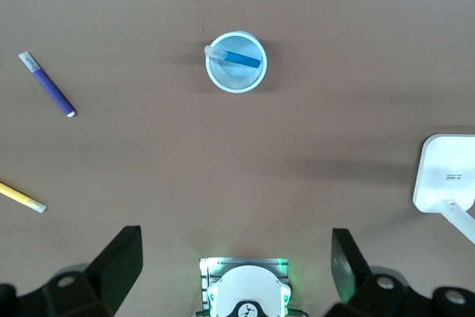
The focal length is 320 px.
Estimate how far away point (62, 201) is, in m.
0.666
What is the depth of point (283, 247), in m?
0.704
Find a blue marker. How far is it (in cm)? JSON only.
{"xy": [35, 69], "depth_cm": 57.0}
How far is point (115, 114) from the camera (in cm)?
60.5
